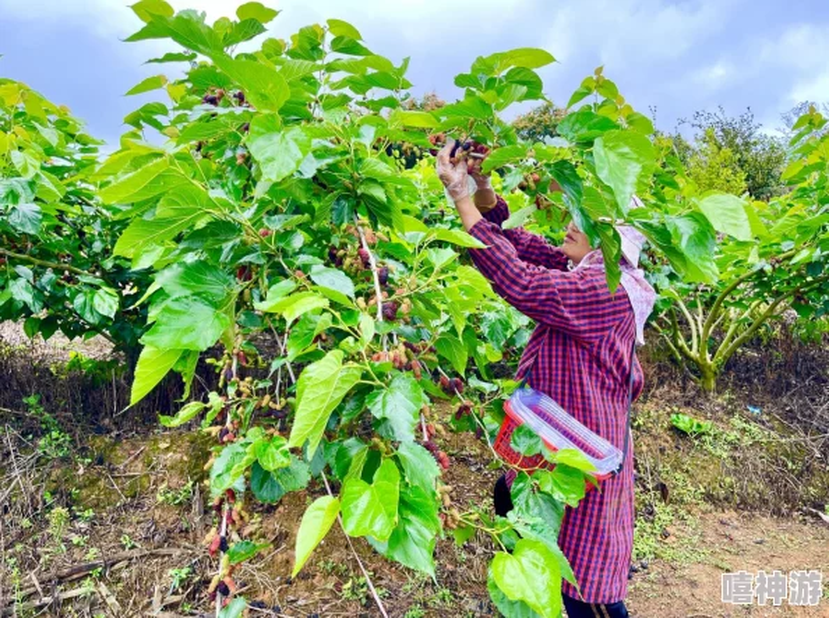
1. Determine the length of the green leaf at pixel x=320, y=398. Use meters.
0.21
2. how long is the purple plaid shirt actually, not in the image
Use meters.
1.42
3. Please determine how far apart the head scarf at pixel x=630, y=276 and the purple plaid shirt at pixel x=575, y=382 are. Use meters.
0.40
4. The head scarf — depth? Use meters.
2.35
